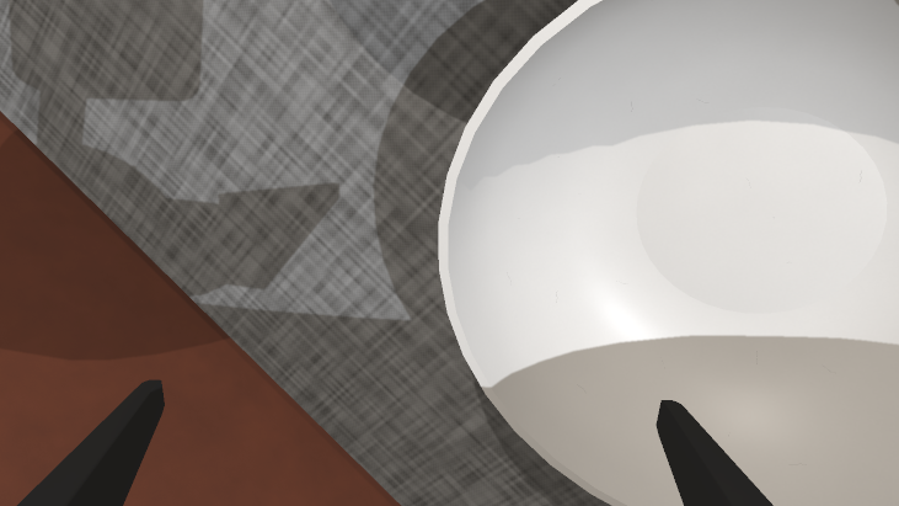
<question>How far from the tips of my gripper is pixel column 493, row 318?</question>
<answer>5.3 inches</answer>
<question>How far forward until the jaws are level with the bowl at column 704, row 219?</question>
<answer>5.2 inches</answer>
<question>Along the tool's pointing axis, how far past the tip is pixel column 348, row 296?</question>
<answer>7.1 inches</answer>
